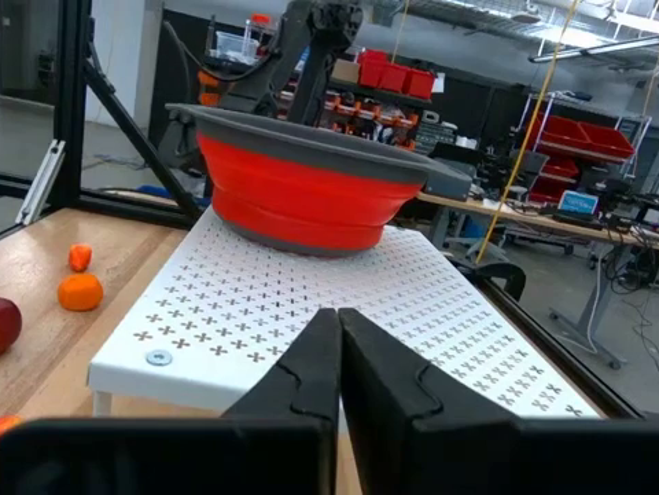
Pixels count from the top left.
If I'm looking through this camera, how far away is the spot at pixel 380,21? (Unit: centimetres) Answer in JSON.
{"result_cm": 460.0}
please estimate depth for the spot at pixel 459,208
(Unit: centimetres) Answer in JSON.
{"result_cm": 229.0}
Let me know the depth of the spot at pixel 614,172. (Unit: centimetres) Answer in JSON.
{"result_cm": 370.2}
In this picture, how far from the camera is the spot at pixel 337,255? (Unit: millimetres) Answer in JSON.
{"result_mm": 316}
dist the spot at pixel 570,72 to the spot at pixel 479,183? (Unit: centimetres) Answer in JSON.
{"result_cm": 319.6}
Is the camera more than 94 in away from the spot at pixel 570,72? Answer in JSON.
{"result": true}
